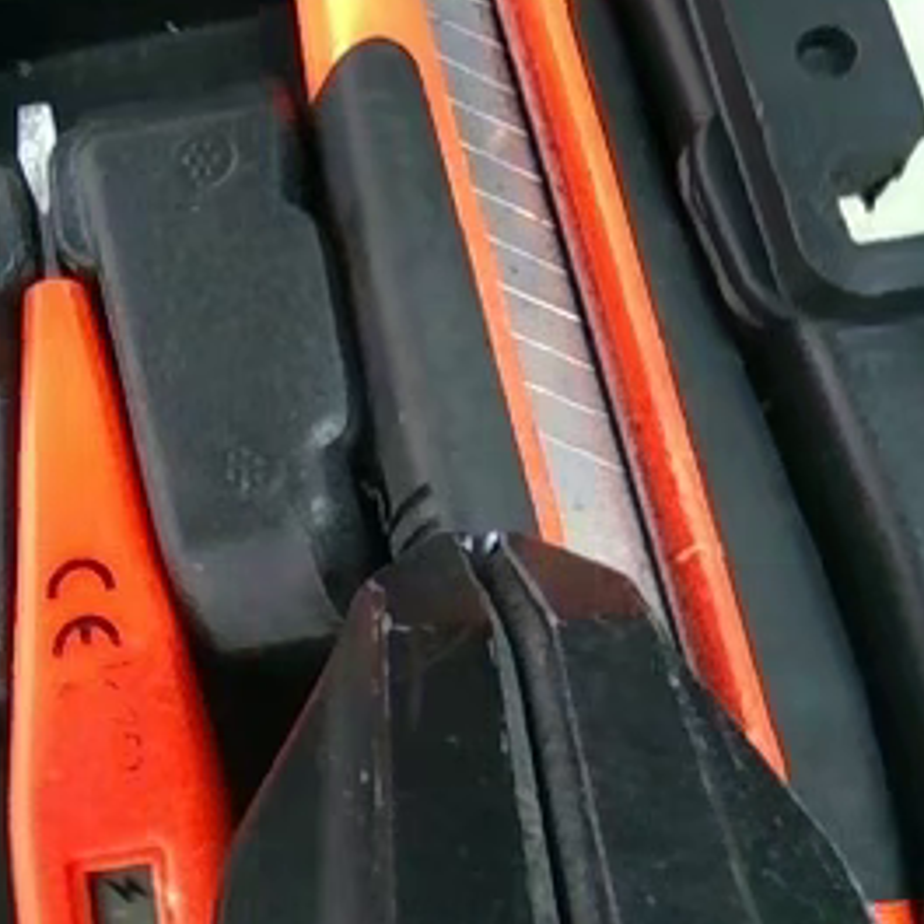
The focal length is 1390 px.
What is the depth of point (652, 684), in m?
0.079
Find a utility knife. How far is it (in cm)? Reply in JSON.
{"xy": [477, 127], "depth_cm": 12.3}
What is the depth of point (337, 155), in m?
0.121
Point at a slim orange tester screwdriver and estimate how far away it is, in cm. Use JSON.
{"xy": [110, 859], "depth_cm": 10.7}
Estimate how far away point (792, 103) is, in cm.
11.3
